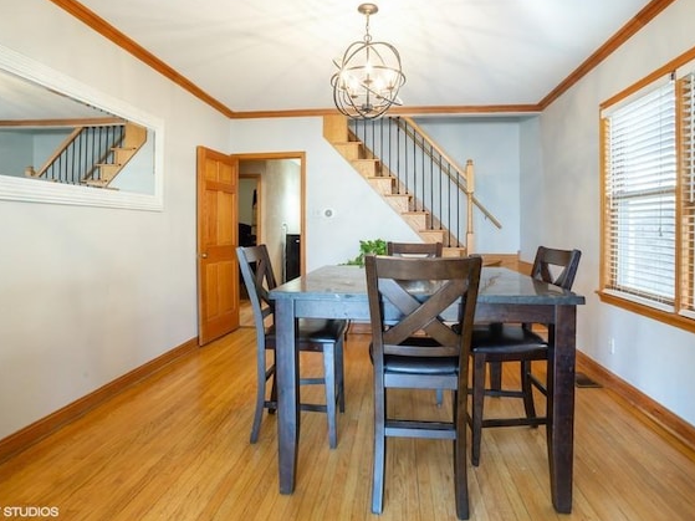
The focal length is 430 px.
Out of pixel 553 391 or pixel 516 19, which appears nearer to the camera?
pixel 553 391

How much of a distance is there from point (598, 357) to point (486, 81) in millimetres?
2573

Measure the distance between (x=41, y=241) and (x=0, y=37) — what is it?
1.04 meters

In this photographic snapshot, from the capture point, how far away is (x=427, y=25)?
9.48 feet

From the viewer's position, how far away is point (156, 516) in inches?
68.0

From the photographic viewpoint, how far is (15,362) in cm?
226

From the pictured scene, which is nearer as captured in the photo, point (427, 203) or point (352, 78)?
point (352, 78)

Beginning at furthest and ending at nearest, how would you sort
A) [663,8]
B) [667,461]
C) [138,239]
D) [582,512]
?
[138,239] → [663,8] → [667,461] → [582,512]

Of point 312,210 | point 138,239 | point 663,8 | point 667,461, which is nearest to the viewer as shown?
point 667,461

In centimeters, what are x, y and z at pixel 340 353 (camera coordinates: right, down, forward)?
(-4, 56, 260)

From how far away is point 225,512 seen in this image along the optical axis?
5.74 ft

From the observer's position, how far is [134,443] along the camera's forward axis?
7.65ft

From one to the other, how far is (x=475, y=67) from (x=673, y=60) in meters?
1.47

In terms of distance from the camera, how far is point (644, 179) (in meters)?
2.81

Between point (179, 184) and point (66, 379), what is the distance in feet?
6.48

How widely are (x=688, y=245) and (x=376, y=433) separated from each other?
6.66 feet

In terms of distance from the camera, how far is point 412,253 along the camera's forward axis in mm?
3195

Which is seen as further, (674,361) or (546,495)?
(674,361)

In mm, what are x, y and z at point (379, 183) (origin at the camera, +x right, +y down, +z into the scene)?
(373, -885, 4950)

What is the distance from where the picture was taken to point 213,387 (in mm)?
3168

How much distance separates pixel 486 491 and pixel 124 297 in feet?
8.81

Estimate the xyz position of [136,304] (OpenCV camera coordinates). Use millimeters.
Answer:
(-1617, 333, 3312)

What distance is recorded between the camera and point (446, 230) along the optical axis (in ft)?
17.6
